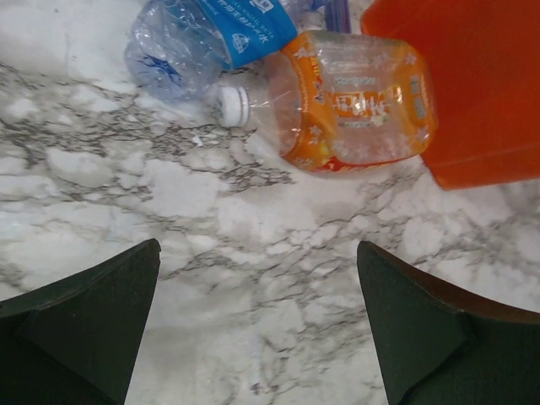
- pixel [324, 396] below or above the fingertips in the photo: below
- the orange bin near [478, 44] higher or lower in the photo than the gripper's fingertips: higher
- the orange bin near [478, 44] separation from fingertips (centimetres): 27.7
